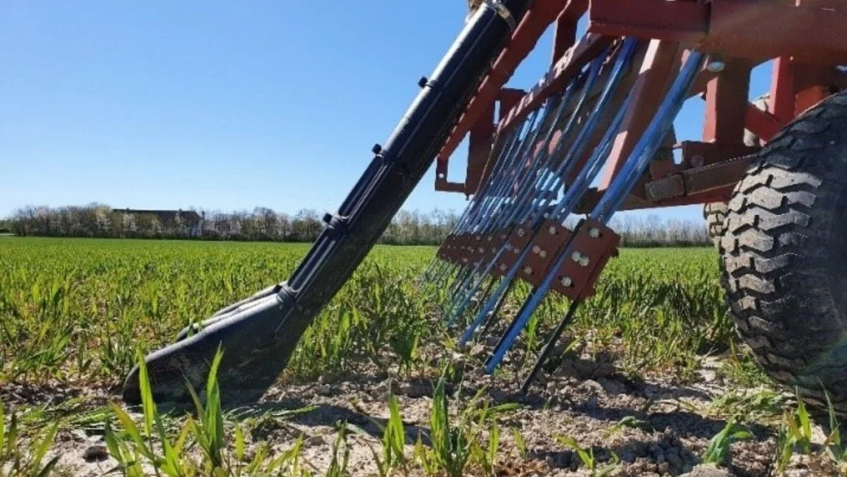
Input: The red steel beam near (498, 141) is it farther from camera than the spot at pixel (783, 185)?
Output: yep
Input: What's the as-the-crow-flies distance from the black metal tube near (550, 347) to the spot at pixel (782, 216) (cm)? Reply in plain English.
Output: The vector from the black metal tube near (550, 347) to the spot at pixel (782, 216) has a length of 53 centimeters.
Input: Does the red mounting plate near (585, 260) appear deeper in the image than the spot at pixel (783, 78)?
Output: nope
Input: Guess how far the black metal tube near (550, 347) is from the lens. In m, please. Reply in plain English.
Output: The black metal tube near (550, 347) lies at roughly 2.04 meters from the camera.
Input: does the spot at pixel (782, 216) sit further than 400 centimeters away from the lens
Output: nope
